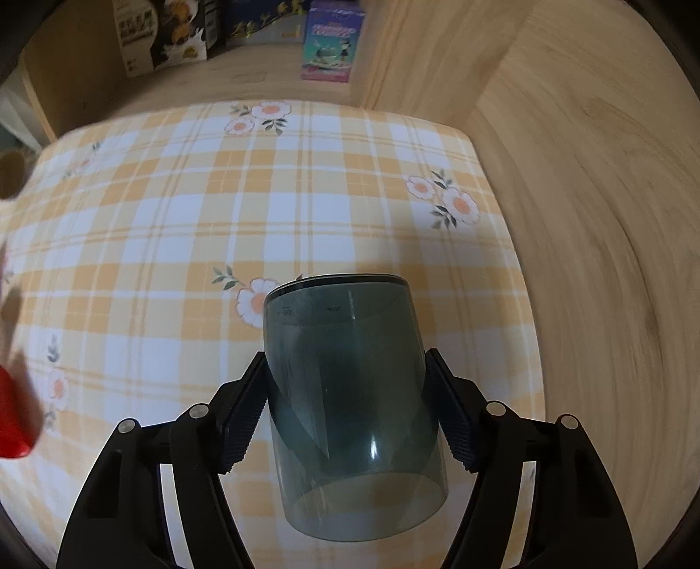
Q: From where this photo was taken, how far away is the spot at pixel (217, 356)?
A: 13.0 cm.
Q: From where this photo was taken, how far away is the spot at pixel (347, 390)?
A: 7.9 cm.
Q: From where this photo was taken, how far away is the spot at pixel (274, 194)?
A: 17.3 cm.
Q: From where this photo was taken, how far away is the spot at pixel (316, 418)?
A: 7.9 cm.
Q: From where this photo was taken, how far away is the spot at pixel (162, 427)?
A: 6.6 cm.
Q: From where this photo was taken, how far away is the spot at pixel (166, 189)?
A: 15.9 cm.
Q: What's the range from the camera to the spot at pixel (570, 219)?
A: 14.2 cm.
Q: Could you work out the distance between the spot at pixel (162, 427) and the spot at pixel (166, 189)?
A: 16.9 cm.
